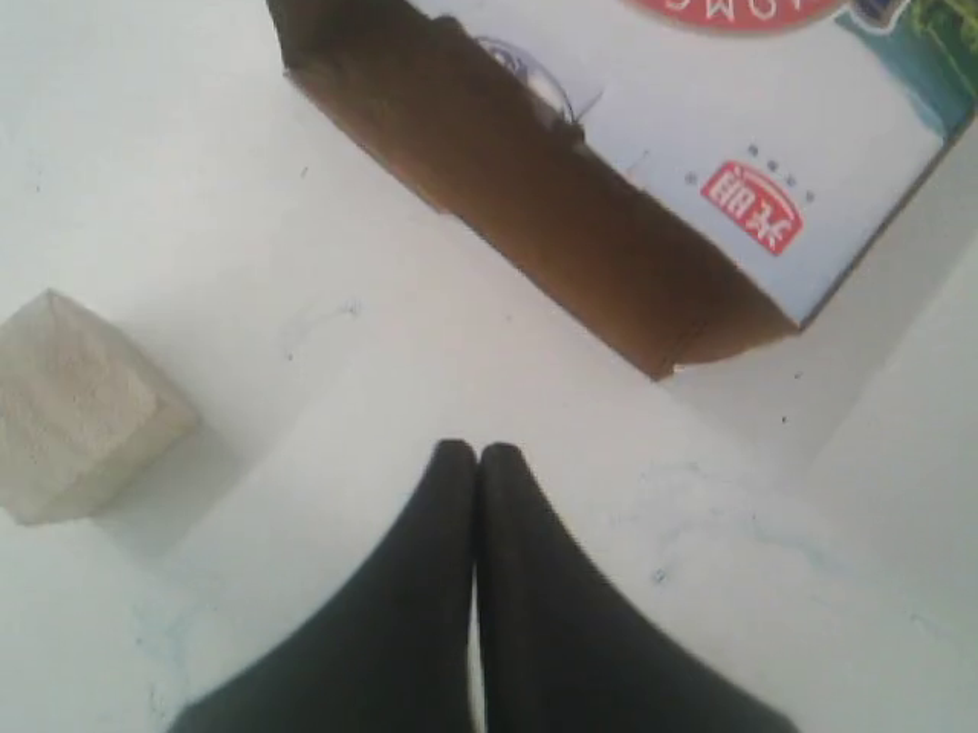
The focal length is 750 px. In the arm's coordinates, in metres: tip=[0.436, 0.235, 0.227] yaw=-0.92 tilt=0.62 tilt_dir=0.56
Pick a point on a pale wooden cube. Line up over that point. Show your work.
Pale wooden cube: pixel (89, 413)
Going straight down, the gripper lands at: (440, 536)
Offset right in the image ~ -0.123 m
Offset up in the image ~ 0.038 m
Image right, in the arm's axes = (cos(yaw), sin(yaw)) = (cos(-0.92), sin(-0.92)) = (0.606, -0.796)
Image up, in the arm's axes = (-sin(yaw), cos(yaw)) = (0.796, 0.606)
Move = offset right * image right + offset up * image up = -0.123 * (0.606, -0.796) + 0.038 * (0.796, 0.606) = (-0.044, 0.121) m
New position = tip + move = (0.436, 0.235) + (-0.044, 0.121) = (0.392, 0.356) m
Distance to move = sqrt((-0.044)**2 + 0.121**2) = 0.129 m
Lined up to begin with (within 0.02 m)? 0.129 >= 0.02, so no
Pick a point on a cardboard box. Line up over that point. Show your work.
Cardboard box: pixel (700, 159)
Going straight down, the gripper lands at: (440, 536)
Offset right in the image ~ 0.069 m
Offset up in the image ~ 0.109 m
Image right, in the arm's axes = (cos(yaw), sin(yaw)) = (cos(-0.92), sin(-0.92)) = (0.606, -0.796)
Image up, in the arm's axes = (-sin(yaw), cos(yaw)) = (0.796, 0.606)
Move = offset right * image right + offset up * image up = 0.069 * (0.606, -0.796) + 0.109 * (0.796, 0.606) = (0.129, 0.011) m
New position = tip + move = (0.436, 0.235) + (0.129, 0.011) = (0.565, 0.246) m
Distance to move = sqrt(0.129**2 + 0.011**2) = 0.129 m
Lined up to begin with (within 0.02 m)? 0.129 >= 0.02, so no
